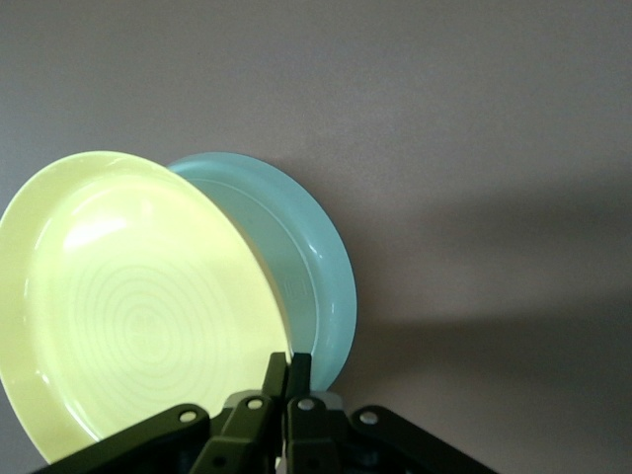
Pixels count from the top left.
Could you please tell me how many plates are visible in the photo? There are two plates.
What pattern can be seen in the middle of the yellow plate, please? Concentric rings
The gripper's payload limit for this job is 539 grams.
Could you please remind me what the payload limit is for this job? 539 grams
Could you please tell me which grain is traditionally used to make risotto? Rice
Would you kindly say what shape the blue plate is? Round
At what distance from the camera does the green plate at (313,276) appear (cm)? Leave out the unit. 21.3
